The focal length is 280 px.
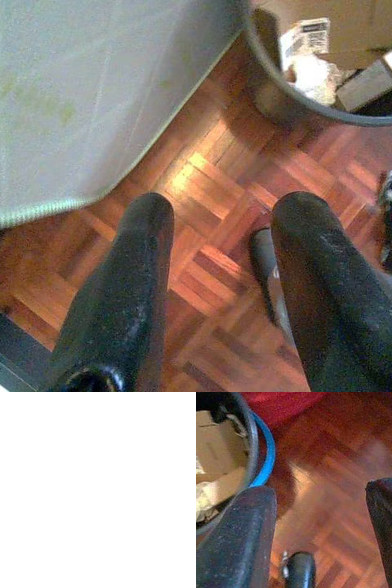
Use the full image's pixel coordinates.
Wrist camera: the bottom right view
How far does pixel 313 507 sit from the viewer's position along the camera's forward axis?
2.215 feet

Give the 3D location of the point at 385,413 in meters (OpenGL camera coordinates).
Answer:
(0.231, 0.194, -0.662)

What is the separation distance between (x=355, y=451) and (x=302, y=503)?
0.19 m

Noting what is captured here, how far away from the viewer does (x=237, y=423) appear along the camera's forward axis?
1.504ft

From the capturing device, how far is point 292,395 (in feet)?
1.91

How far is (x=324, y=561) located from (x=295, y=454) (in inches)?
10.59

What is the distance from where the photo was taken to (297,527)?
676mm

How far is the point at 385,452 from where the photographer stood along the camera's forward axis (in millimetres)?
661

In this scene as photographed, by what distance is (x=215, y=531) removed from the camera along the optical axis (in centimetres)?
6.9

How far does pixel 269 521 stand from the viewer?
8.4cm

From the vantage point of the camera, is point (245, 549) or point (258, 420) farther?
point (258, 420)

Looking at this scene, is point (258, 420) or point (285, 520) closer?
point (258, 420)

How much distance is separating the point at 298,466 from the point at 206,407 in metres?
0.28

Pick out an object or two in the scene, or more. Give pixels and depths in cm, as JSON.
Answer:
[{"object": "dark round bin", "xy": [254, 443], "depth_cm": 40.8}]

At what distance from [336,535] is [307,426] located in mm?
282

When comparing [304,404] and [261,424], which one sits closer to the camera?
[261,424]

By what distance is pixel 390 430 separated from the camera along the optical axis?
66.0 centimetres

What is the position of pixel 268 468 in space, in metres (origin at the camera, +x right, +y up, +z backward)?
(-0.041, 0.035, -0.446)
